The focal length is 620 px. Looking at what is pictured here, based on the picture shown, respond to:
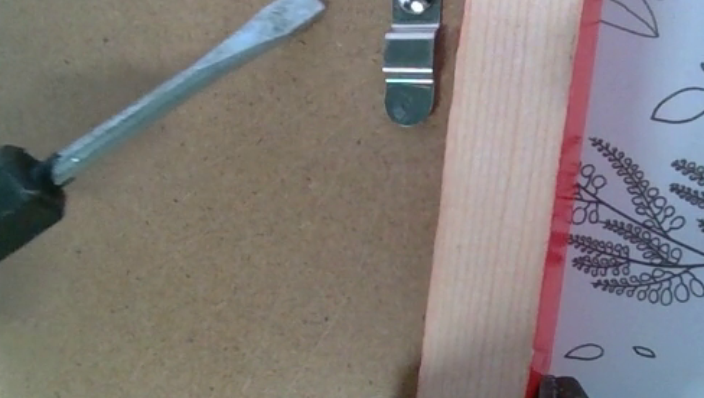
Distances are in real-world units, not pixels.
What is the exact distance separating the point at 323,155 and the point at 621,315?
2.10 inches

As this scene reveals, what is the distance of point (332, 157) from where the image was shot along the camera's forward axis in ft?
0.33

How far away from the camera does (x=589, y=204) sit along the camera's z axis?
0.09 metres

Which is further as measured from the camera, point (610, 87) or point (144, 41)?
point (144, 41)

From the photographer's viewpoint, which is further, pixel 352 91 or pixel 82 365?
pixel 82 365

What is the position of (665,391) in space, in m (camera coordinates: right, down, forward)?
(0.048, 0.029, 0.088)

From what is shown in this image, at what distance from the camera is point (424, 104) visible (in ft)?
0.30

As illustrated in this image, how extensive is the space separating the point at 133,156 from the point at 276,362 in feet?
0.15

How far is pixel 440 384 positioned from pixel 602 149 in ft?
0.14

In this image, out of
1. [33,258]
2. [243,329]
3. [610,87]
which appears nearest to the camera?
[610,87]

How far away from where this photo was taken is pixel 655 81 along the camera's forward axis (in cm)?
8.7

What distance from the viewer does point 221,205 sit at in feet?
0.36

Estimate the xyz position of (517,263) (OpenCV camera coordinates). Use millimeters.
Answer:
(22, 8, 78)

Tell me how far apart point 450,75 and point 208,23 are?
0.04 metres

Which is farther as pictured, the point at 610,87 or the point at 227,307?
the point at 227,307

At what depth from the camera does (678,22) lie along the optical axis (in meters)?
0.09

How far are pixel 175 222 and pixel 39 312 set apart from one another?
40 millimetres

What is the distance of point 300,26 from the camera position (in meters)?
0.10

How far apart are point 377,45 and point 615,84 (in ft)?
0.12

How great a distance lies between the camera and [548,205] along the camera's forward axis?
7.6 centimetres

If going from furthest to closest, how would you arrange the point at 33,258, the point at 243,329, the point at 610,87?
1. the point at 33,258
2. the point at 243,329
3. the point at 610,87

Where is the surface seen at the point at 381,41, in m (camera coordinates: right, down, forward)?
(0.005, -0.024, 0.096)

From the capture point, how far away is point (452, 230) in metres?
0.08
